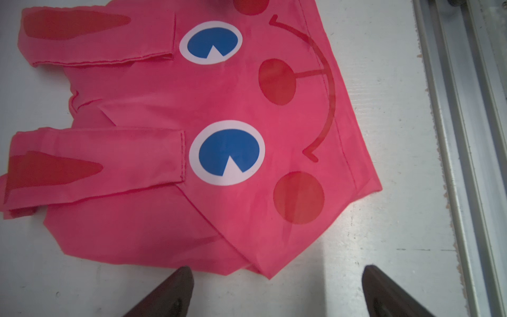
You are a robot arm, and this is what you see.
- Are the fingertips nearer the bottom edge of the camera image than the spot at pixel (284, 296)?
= no
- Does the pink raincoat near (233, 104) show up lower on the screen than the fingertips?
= no
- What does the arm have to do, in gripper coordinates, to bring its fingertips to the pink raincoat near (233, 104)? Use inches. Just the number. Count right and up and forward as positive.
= -1.0, 2.4, 3.8
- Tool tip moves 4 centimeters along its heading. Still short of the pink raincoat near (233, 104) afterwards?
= yes
